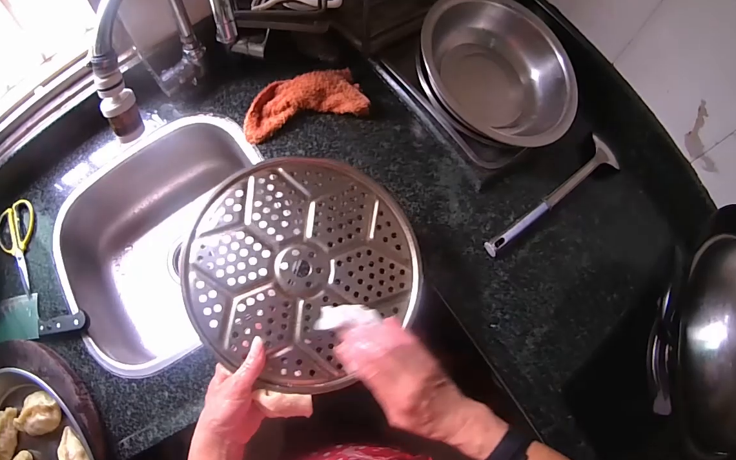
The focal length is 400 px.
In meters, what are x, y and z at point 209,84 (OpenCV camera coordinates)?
(-0.276, -0.255, 0.622)

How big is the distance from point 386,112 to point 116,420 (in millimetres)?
647

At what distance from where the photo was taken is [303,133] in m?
0.61

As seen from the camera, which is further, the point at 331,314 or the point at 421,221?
the point at 421,221

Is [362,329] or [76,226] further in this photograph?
[76,226]

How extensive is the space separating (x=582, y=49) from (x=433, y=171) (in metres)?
0.47

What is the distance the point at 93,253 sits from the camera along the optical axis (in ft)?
2.05

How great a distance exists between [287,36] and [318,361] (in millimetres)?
554

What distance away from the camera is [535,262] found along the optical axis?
0.58 m

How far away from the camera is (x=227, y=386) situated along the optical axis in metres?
0.36

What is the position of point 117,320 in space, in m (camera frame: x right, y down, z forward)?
(-0.447, 0.167, 0.600)

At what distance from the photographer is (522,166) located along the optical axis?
664 millimetres

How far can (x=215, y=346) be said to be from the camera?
392mm

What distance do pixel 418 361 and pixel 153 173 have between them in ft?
1.90

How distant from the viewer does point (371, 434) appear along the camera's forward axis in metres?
0.96

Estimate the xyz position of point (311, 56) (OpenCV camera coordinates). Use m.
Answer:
(-0.099, -0.309, 0.657)

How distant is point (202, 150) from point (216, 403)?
470 mm

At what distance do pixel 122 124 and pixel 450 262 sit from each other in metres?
0.48

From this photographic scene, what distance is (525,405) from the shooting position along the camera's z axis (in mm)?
508

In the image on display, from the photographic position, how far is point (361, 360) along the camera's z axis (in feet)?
1.28
